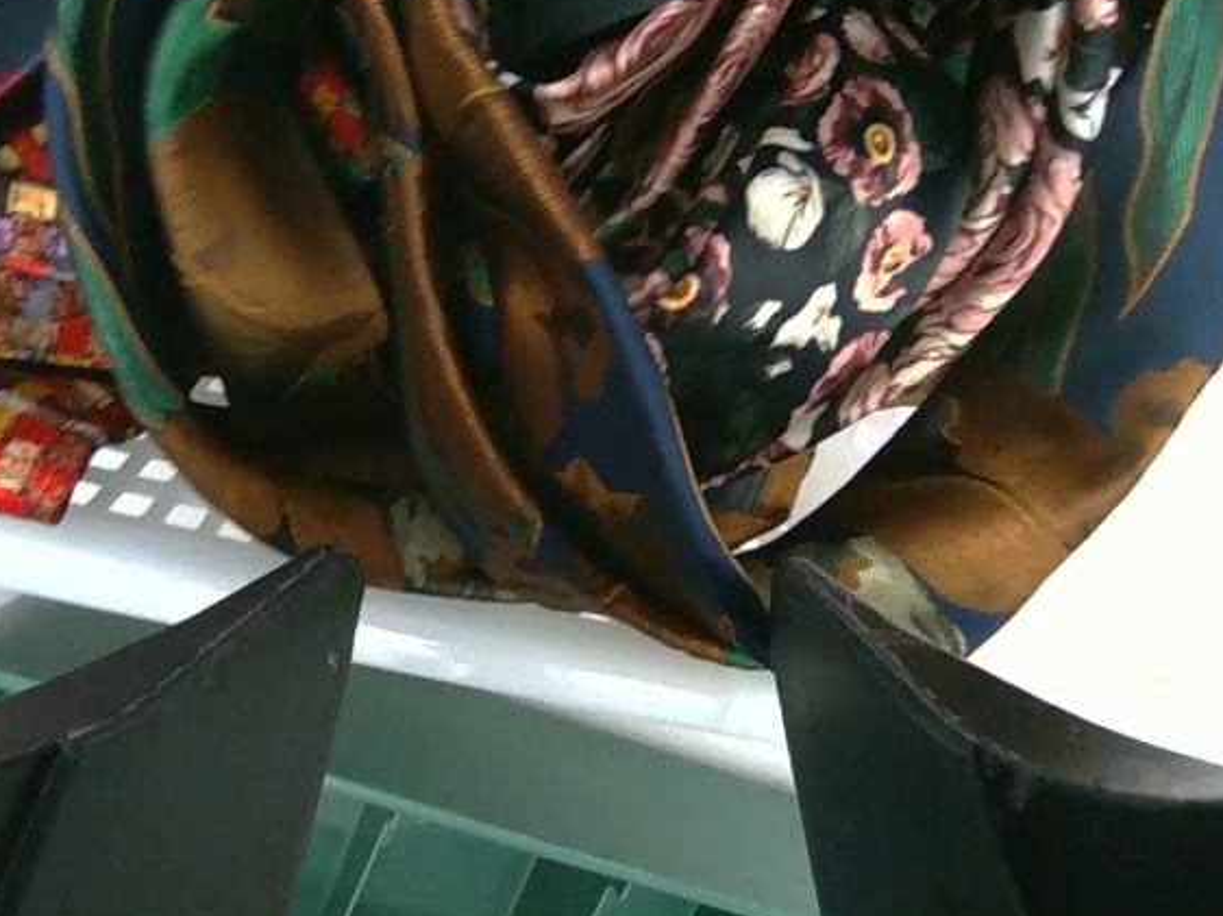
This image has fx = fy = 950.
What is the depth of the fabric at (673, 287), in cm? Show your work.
Physical size: about 10.5 cm
Edge pixels: (673, 3), (673, 642)
Apparent size = 642 - 3 = 639 px
Distance = focal length * physical size / apparent size = 950 * 10.5 / 639 = 15.6 cm
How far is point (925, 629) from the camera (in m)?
0.186
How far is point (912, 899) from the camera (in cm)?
8.0
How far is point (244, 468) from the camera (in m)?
0.176
